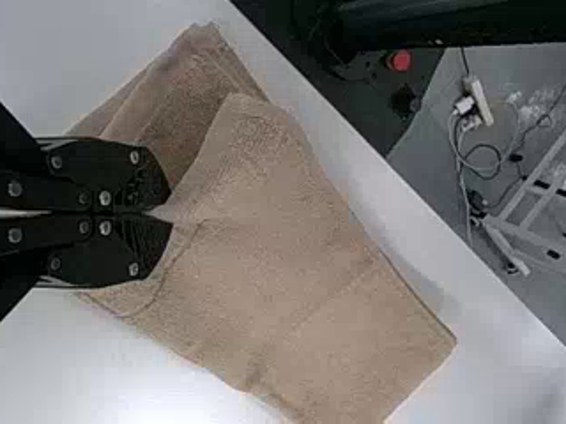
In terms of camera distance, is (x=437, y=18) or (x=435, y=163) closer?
(x=437, y=18)

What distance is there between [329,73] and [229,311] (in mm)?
620

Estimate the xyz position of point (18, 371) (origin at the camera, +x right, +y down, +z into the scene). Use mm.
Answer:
(-182, 111, 272)

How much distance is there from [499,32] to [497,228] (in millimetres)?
1234

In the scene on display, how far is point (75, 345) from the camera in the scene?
28.1 cm

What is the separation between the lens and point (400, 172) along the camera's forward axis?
4.562 feet

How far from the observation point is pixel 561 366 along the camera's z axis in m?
0.587

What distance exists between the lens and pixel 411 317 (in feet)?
1.217

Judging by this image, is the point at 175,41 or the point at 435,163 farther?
the point at 435,163

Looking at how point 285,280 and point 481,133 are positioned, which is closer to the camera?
point 285,280

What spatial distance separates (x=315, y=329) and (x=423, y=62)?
0.736 m

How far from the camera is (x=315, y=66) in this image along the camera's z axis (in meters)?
0.769

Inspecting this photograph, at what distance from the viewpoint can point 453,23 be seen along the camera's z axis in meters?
0.450

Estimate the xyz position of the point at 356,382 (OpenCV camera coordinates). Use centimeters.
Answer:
(7.4, 17.2, 38.4)

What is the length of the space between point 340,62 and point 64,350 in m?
0.653

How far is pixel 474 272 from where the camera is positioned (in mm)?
430

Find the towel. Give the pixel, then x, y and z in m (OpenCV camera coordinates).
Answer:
(292, 239), at (0.008, 0.021, 0.295)

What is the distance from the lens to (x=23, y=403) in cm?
28.1
